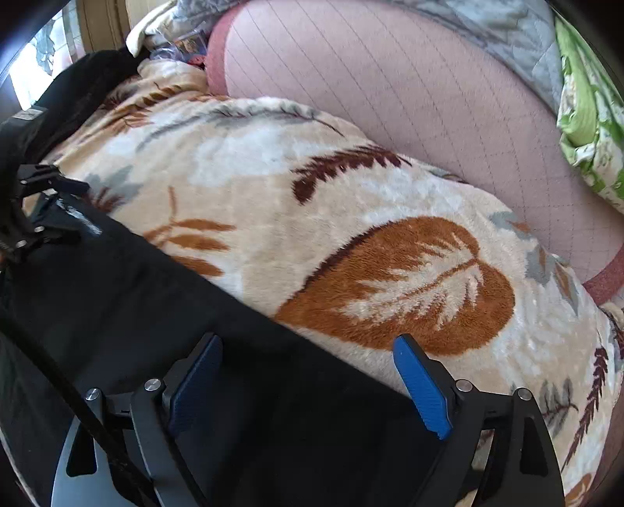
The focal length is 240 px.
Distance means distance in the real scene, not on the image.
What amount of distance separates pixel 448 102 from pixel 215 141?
0.790 ft

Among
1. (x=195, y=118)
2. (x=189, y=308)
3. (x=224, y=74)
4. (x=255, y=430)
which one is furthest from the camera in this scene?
(x=224, y=74)

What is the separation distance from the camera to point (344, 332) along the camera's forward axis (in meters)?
0.127

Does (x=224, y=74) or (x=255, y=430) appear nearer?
(x=255, y=430)

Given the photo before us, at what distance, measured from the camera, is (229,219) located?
0.518 feet

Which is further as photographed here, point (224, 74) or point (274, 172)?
point (224, 74)

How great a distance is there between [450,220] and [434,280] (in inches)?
2.57

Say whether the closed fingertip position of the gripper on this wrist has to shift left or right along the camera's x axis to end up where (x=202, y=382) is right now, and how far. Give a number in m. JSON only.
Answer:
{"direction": "left", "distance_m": 0.044}

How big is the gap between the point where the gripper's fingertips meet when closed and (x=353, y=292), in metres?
0.035

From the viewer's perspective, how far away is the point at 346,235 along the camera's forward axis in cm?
15.7

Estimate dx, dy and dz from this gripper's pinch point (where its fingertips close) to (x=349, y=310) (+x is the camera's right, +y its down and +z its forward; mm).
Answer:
(22, -13, 4)

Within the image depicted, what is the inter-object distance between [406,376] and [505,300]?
11.6cm

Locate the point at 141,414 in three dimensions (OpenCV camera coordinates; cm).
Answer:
(-5.2, 4.5, 5.0)

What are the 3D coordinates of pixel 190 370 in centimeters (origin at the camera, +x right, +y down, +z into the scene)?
(-4.4, 3.8, 7.6)

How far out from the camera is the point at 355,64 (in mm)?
189

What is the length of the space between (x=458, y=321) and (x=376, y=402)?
3.02 inches

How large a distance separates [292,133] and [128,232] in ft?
0.570

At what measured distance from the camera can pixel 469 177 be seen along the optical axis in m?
0.207

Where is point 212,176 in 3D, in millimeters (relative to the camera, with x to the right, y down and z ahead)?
(-81, -77, 180)

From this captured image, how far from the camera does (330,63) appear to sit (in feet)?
0.656

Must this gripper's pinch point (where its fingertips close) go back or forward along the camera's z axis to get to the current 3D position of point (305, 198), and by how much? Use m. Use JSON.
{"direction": "forward", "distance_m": 0.040}

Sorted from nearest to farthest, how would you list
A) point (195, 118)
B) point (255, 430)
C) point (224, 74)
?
point (255, 430)
point (195, 118)
point (224, 74)

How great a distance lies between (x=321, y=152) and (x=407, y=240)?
0.365 feet

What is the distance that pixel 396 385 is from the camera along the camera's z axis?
11.4 cm

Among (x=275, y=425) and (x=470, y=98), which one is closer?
(x=275, y=425)

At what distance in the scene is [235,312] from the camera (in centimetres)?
12.3

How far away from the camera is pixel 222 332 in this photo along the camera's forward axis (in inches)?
4.50
